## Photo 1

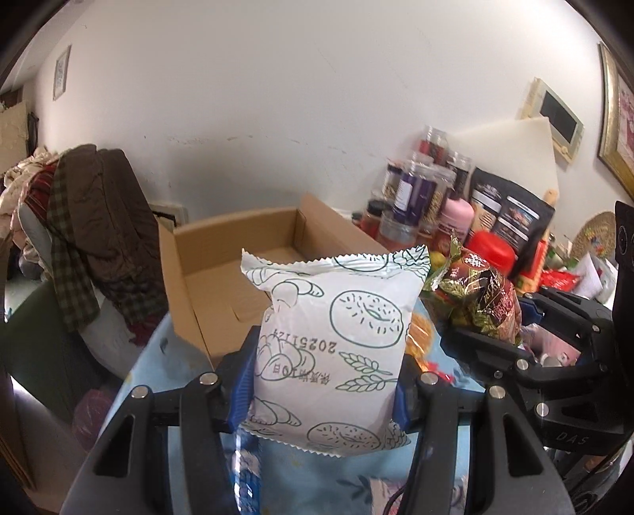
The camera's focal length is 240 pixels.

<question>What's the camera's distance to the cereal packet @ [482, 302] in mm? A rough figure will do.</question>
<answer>102</answer>
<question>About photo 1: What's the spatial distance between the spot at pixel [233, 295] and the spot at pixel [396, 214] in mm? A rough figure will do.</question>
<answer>325</answer>
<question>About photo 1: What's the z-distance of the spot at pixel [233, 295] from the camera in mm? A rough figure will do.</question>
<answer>369</answer>
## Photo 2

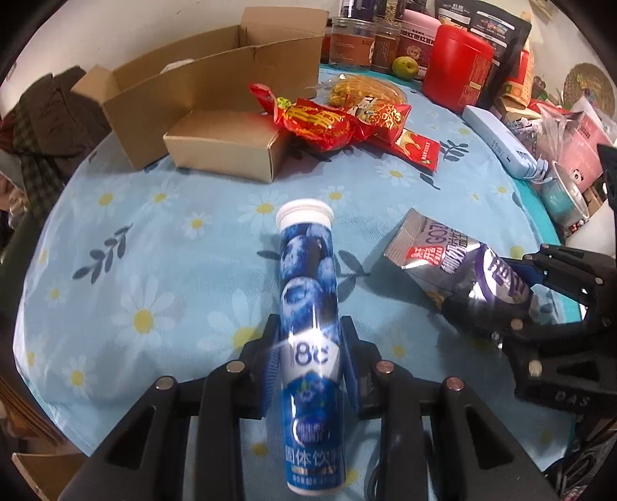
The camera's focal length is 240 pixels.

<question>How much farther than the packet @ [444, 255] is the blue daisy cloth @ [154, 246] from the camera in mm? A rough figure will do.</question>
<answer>29</answer>
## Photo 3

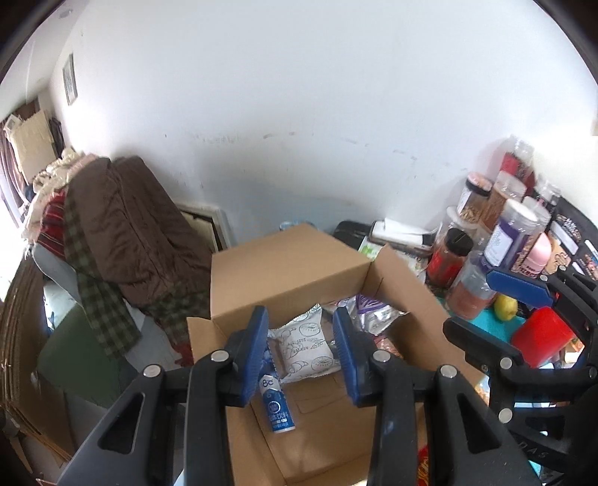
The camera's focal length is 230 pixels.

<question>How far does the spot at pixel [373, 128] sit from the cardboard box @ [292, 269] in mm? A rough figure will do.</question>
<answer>320</answer>
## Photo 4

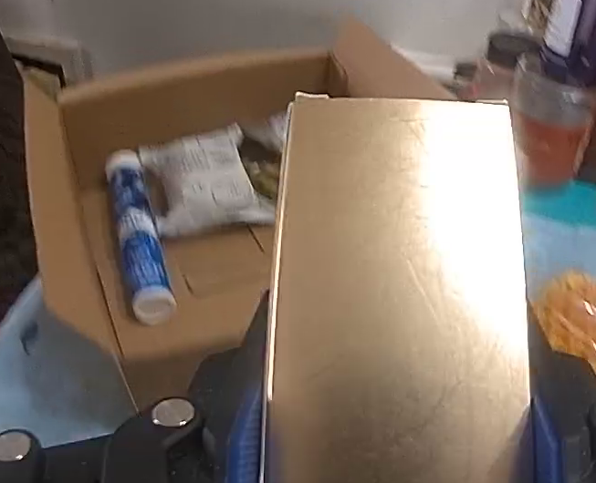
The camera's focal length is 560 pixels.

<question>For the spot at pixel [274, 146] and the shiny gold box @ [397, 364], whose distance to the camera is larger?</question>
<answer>spot at pixel [274, 146]</answer>
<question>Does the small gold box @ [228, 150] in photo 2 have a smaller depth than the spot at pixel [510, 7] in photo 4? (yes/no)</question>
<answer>Yes</answer>
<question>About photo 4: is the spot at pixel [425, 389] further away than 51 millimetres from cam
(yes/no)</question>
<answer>Yes</answer>
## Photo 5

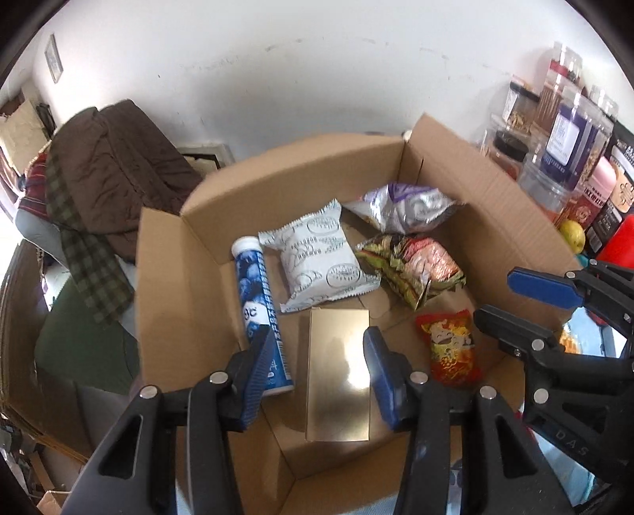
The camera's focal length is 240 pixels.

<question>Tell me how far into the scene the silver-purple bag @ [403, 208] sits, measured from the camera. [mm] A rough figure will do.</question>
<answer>183</answer>
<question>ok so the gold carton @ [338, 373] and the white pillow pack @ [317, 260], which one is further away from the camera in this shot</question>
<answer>white pillow pack</answer>
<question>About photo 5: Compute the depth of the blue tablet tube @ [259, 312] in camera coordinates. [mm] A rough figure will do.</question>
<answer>191</answer>
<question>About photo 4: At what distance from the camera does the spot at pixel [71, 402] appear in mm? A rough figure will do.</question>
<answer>301</answer>
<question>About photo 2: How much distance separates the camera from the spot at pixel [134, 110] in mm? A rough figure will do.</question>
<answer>128</answer>
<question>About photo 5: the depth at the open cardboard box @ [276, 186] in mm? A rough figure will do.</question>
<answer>204</answer>
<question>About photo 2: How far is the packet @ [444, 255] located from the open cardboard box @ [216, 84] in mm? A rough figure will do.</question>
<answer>225</answer>
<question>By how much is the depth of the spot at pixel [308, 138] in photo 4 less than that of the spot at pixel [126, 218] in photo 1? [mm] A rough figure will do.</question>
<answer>507</answer>
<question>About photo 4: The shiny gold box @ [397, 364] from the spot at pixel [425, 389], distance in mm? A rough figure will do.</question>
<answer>6</answer>
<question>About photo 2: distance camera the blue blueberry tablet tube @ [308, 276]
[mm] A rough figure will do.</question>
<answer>105</answer>
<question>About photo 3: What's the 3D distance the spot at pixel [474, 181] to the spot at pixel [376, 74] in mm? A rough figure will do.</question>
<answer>270</answer>
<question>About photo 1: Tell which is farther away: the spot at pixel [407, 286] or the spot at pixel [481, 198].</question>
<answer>spot at pixel [481, 198]</answer>
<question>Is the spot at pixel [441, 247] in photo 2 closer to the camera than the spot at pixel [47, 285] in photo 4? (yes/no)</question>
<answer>Yes</answer>
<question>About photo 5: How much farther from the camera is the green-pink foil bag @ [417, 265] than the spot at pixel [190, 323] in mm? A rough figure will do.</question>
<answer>52</answer>
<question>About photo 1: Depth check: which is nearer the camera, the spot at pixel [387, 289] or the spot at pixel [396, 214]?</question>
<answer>spot at pixel [387, 289]</answer>
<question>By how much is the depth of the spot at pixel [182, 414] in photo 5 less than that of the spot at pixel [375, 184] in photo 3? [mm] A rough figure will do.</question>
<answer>410</answer>
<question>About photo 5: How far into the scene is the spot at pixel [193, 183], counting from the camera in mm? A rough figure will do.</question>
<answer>625</answer>
